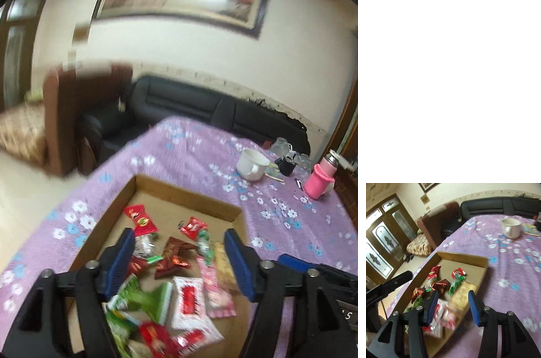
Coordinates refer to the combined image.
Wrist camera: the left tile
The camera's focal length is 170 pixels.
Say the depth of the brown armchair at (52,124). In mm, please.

905 millimetres, roughly.

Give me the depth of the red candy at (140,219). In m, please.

The camera is 0.228 metres from the red candy at (140,219).

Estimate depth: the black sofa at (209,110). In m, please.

Depth: 1.366 metres.

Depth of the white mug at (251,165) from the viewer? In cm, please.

It's about 39.4 centimetres away.

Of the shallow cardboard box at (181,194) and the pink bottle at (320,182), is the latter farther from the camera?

yes

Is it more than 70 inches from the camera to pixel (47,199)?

no

